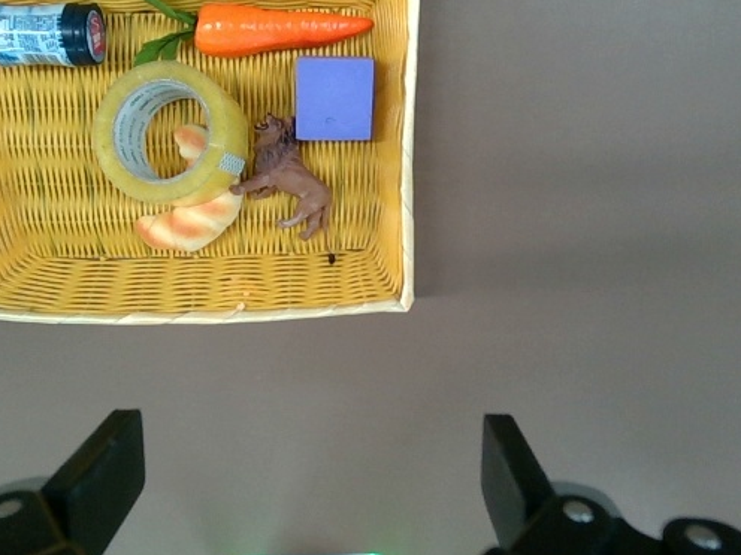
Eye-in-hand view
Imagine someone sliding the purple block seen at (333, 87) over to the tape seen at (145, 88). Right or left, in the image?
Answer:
left
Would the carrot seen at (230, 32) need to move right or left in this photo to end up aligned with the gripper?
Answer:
right
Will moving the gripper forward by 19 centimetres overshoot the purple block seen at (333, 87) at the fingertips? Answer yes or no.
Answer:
no
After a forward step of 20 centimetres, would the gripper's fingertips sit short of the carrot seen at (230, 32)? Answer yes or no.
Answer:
yes
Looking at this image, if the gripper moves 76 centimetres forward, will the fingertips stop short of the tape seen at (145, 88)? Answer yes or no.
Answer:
no
